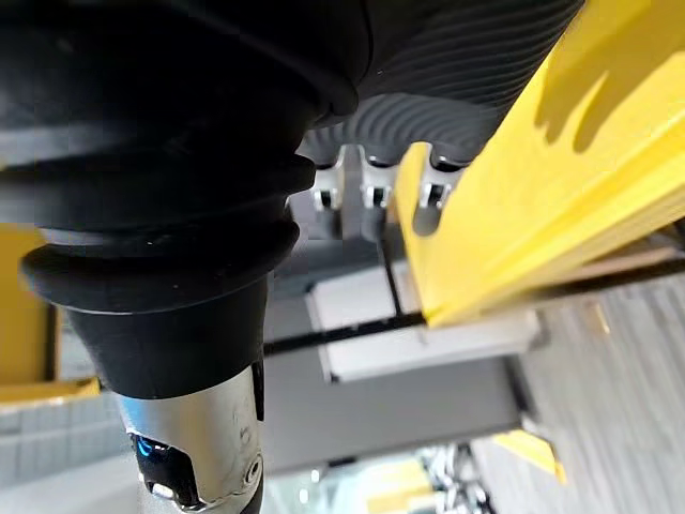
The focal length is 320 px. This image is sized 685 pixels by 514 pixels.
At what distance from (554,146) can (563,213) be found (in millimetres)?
31

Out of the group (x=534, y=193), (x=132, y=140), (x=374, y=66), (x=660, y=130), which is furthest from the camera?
(x=534, y=193)

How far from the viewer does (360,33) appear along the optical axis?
52 millimetres

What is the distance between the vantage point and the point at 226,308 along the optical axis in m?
0.061

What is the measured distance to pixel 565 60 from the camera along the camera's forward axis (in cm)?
13.3

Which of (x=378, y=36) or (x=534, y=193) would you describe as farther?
(x=534, y=193)

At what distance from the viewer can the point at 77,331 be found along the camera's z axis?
59 millimetres

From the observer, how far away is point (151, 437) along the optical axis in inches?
2.62

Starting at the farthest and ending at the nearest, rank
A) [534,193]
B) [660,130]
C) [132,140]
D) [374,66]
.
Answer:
[534,193], [660,130], [374,66], [132,140]

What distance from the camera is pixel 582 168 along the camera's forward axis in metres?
0.137

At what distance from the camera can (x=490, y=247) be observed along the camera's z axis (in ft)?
0.778

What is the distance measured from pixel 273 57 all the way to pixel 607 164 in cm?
13.8

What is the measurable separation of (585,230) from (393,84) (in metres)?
0.126

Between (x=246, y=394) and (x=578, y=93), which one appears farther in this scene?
(x=578, y=93)

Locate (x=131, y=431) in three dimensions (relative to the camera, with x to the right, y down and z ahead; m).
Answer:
(-0.043, 0.034, 0.069)

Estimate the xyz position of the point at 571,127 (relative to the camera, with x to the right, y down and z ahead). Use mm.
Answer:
(99, -60, 137)

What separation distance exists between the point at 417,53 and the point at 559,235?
14.2cm

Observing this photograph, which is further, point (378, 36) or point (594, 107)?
point (594, 107)

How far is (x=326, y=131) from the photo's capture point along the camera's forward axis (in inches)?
3.68

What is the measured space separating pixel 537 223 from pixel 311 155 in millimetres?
133

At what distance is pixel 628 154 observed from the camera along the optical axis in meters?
0.115

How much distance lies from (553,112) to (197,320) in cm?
17.0

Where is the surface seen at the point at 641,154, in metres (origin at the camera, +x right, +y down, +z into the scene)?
(0.104, -0.040, 0.111)
